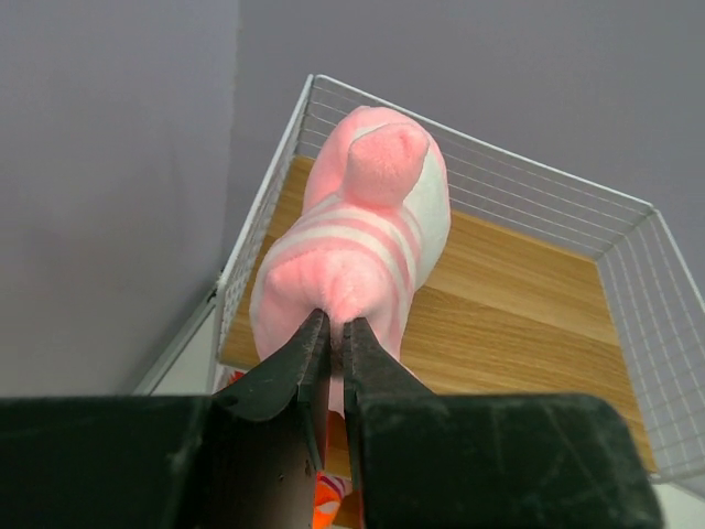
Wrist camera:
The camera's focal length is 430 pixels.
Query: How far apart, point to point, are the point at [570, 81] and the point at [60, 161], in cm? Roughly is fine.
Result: 43 centimeters
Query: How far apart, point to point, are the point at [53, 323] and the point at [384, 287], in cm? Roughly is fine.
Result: 36 centimeters
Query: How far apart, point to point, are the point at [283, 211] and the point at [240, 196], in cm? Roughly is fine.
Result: 35 centimeters
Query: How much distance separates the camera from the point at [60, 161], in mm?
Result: 294 millimeters
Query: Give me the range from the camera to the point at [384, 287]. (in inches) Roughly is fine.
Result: 5 inches
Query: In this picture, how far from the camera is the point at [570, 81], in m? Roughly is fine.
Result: 0.40 meters
